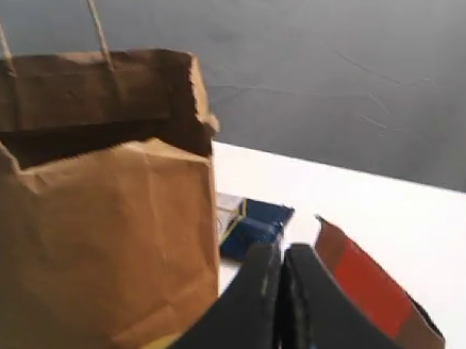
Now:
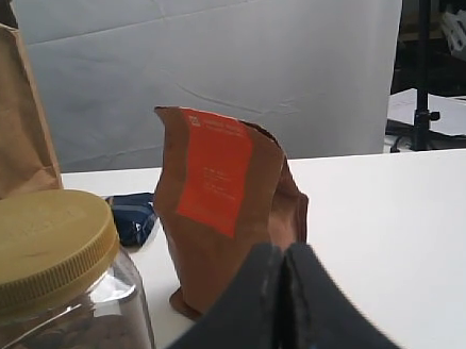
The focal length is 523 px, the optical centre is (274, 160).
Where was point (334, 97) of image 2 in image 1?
out of view
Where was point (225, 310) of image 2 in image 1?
on the gripper
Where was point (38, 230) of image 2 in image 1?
out of view
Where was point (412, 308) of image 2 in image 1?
out of view
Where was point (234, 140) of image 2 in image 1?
[393, 303]
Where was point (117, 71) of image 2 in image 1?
[265, 11]
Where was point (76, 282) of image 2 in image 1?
out of view
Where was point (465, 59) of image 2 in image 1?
out of view
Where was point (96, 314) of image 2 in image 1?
out of view
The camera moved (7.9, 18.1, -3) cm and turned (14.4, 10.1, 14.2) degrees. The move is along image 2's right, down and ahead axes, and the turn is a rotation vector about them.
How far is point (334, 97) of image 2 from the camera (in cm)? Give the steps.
Same point in image 1: out of view, so can't triangulate
Estimated depth ≈ 109.8 cm
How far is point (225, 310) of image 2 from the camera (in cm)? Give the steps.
Same point in image 1: it moves with the camera, so can't triangulate
Estimated depth ≈ 8.5 cm
